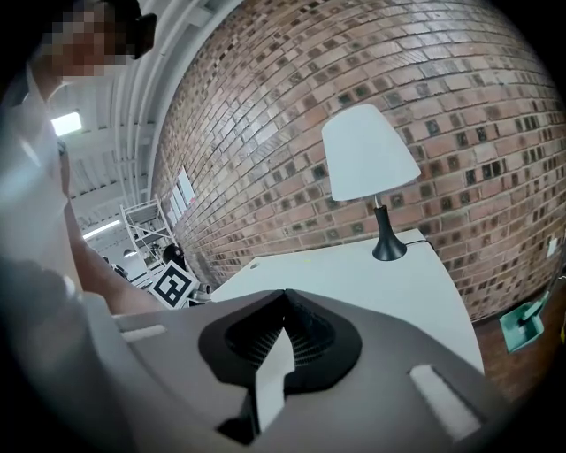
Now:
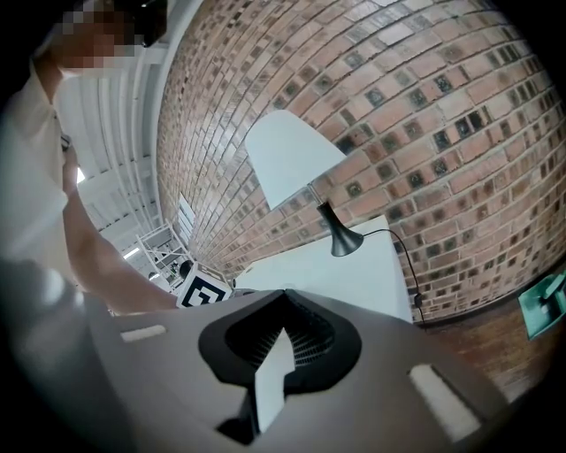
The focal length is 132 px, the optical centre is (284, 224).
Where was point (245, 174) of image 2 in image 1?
[280, 159]
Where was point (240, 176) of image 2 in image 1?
[274, 160]
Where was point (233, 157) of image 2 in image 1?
[270, 137]
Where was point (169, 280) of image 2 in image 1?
[147, 261]
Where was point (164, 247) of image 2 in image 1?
[147, 224]
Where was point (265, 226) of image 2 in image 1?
[286, 221]
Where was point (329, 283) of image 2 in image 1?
[388, 285]
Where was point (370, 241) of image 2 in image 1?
[414, 251]
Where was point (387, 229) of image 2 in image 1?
[426, 241]
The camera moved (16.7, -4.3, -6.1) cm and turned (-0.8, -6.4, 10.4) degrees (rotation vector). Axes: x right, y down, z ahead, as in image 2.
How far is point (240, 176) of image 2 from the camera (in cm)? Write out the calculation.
Same point in image 1: (274, 160)
Lens distortion: small
Without the rotation = (274, 160) rotated by (0.8, 6.4, -10.4) degrees = (277, 160)
Parallax in x = 277 - 240 = 37 px
Pixels from centre = 277 - 284 = -7 px
Depth = (focal length · move right - pixels from centre · move ahead) / parallax = (132 · 16.7 - (-7) · (-6.1)) / 37 = (2204.4 - 42.7) / 37 = 2161.7 / 37 = 58.4 cm
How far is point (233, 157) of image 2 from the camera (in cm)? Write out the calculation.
Same point in image 1: (270, 137)
Lens distortion: too large to triangulate
Depth by eye ≈ 54.6 cm
